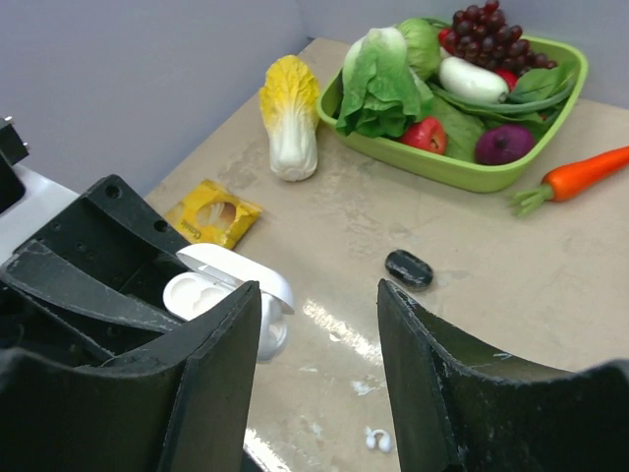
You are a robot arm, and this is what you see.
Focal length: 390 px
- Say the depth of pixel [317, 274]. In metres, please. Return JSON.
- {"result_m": 0.553}
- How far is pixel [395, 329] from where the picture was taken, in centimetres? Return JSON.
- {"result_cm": 11.3}
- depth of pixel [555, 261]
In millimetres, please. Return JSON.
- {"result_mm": 478}
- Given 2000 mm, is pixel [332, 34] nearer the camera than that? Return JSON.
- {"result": true}
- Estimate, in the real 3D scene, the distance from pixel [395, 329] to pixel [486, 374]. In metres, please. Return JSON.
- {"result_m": 0.055}
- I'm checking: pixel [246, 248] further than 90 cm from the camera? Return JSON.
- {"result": false}
